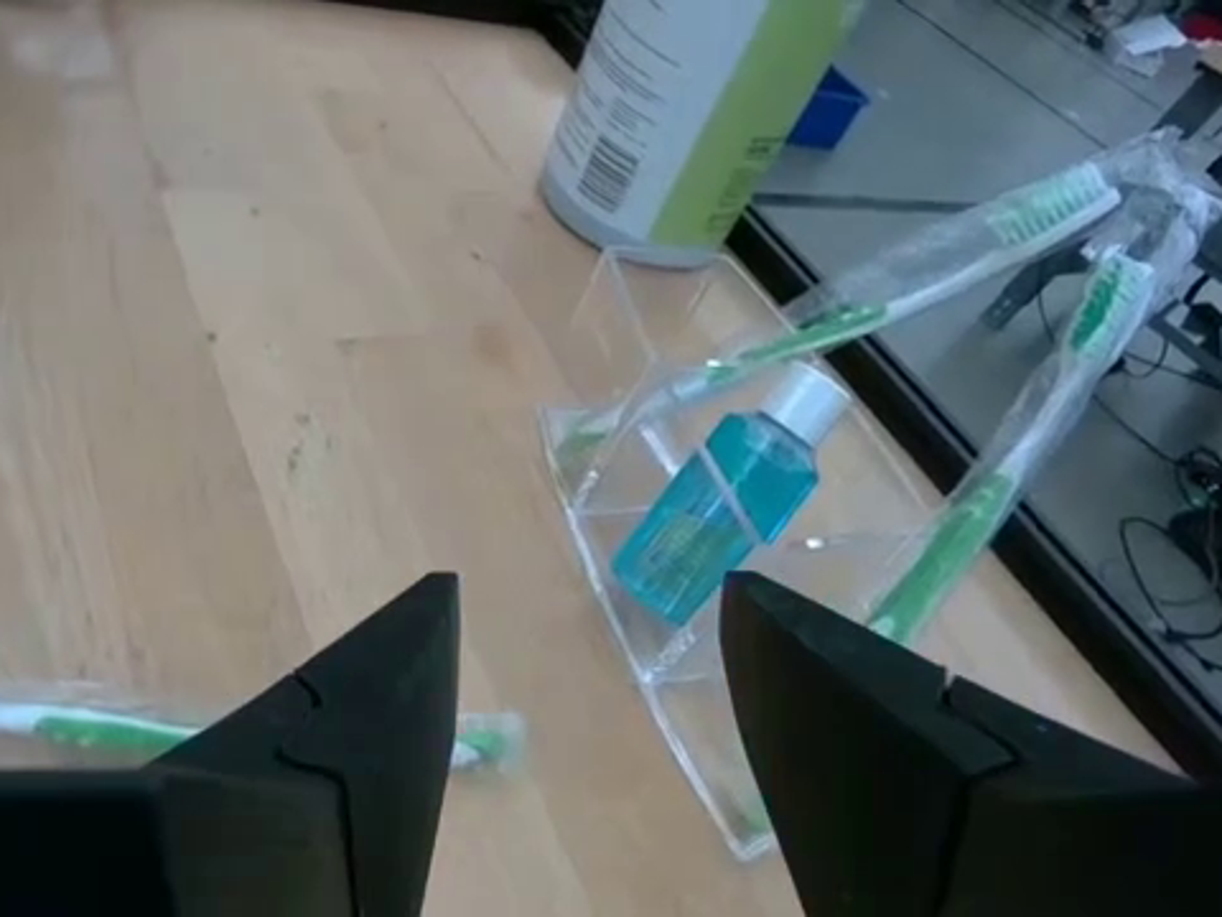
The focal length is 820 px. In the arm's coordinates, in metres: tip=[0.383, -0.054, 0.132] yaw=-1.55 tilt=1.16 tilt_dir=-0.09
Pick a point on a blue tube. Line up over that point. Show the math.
Blue tube: at (711, 513)
Where the gripper would land: (409, 912)
Gap right in the image ≈ 0.076 m
Gap up in the image ≈ 0.106 m
Image right, in the arm's axes = (cos(yaw), sin(yaw)) = (cos(-1.55), sin(-1.55)) = (0.021, -1.000)
Image up, in the arm's axes = (-sin(yaw), cos(yaw)) = (1.000, 0.021)
Move = gap right × image right + gap up × image up = 0.076 × (0.021, -1.000) + 0.106 × (1.000, 0.021) = (0.108, -0.074) m
Target = tip + move = (0.383, -0.054) + (0.108, -0.074) = (0.491, -0.128) m
Distance to move = √(0.108² + (-0.074)²) = 0.131 m
Lined up before the move (within 0.02 m)? 0.131 ≥ 0.02, so no
